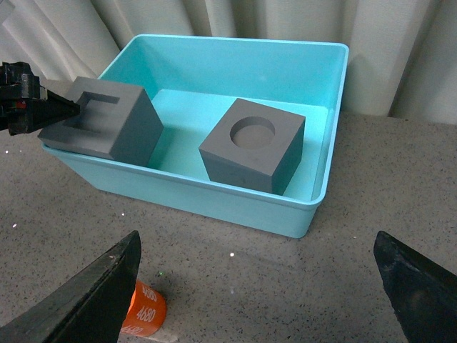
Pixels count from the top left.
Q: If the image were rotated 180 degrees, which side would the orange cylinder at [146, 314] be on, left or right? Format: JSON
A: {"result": "right"}
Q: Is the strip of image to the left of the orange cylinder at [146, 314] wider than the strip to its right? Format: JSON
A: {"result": "no"}
